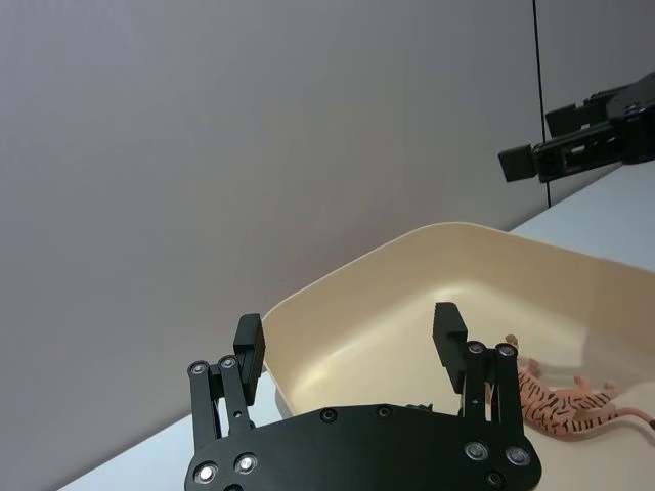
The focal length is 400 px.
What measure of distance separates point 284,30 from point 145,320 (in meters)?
0.277

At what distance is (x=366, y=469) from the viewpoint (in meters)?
0.104

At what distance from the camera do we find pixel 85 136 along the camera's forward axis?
0.961 feet

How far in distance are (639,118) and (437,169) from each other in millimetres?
273

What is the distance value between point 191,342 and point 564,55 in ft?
1.841

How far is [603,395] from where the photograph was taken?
277 millimetres

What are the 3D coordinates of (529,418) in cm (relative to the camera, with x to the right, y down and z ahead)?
(14.2, 12.0, 27.9)

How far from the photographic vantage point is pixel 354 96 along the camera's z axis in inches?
15.20

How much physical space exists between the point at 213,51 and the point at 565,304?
357mm

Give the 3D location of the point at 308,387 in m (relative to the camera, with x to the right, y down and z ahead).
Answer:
(-0.016, 0.125, 0.359)

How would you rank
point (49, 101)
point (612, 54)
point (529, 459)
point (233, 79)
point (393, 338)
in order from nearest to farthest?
point (529, 459)
point (49, 101)
point (233, 79)
point (393, 338)
point (612, 54)

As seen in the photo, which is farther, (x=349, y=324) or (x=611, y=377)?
(x=349, y=324)

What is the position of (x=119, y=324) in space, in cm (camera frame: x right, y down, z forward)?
(-17.7, 6.6, 34.1)

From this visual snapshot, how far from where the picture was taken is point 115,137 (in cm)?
30.2

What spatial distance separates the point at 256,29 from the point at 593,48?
467 mm

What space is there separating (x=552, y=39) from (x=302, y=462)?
0.574 metres

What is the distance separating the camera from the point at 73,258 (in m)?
0.311

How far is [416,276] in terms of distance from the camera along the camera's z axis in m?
0.428

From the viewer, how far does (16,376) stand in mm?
315

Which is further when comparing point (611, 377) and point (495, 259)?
point (495, 259)

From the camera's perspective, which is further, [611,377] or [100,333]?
[100,333]

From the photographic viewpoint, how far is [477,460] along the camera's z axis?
0.104 m

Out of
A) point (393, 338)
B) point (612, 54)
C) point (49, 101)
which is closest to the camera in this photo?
point (49, 101)
